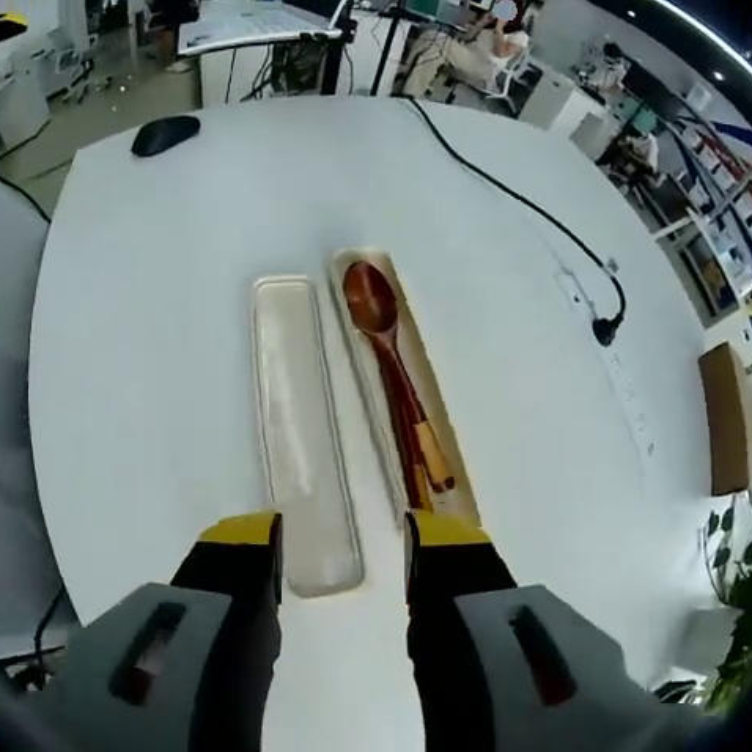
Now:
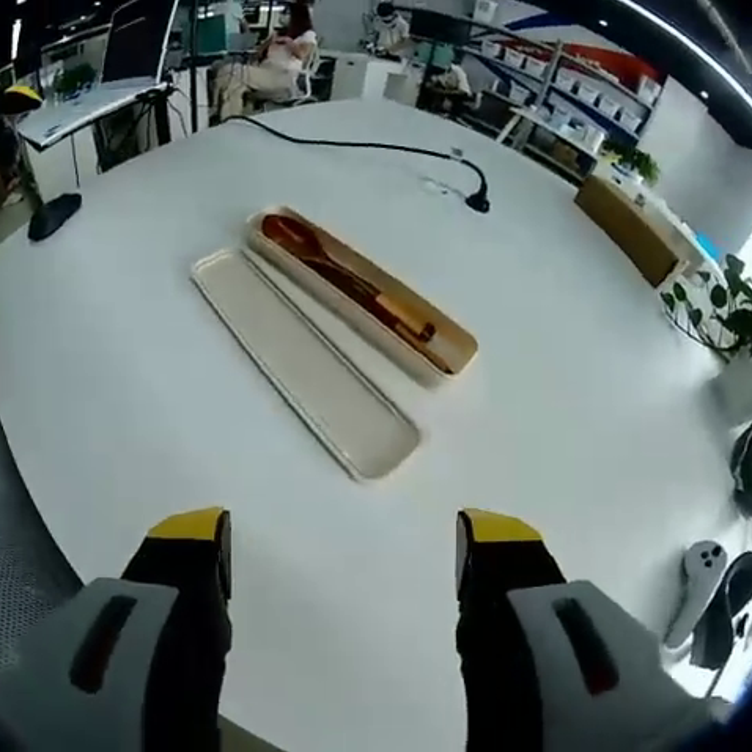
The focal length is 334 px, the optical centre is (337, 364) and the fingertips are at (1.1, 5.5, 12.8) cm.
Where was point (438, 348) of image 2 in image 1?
[439, 505]
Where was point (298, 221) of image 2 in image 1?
[387, 281]
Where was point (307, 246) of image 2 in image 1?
[380, 322]
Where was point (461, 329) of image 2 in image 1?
[473, 501]
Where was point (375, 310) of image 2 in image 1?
[404, 434]
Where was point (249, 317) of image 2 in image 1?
[277, 377]
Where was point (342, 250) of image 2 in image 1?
[413, 345]
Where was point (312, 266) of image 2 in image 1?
[374, 349]
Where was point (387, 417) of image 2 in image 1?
[346, 548]
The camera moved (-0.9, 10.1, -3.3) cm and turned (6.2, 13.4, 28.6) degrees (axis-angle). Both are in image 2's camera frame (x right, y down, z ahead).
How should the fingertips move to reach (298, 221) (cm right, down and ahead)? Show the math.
Match in image 1: (387, 281)
Lens distortion: too large to triangulate
Depth ≈ 29.9 cm
Right of the camera ≈ -3.8 cm
Down from the camera ≈ -13.8 cm
From the fingertips = (right, down, depth) - fingertips = (-3.8, -13.8, 29.9) - (1.1, 5.5, 12.8) = (-4.9, -19.3, 17.1) cm
Between the fingers? no
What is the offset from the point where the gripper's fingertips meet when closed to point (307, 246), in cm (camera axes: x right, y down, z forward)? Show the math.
Match in image 1: (380, 322)
Lens distortion: small
With the camera's turn undone = (380, 322) rotated by (-6.2, -13.4, -28.6) degrees = (288, 361)
Disparity in y = 361 - 246 = 115 px
Pixels from centre = 361 - 364 = -3 px
Depth = (focal length · move down - pixels from centre · move ahead) / disparity = (334 · 10.1 - (-3) · (-3.3)) / 115 = (3373.4 - 9.9) / 115 = 3363.5 / 115 = 29.2 cm
Right of the camera ≈ -2.7 cm
Down from the camera ≈ -10.9 cm
From the fingertips = (right, down, depth) - fingertips = (-2.7, -10.9, 29.2) - (1.1, 5.5, 12.8) = (-3.8, -16.4, 16.4) cm
Between the fingers? no
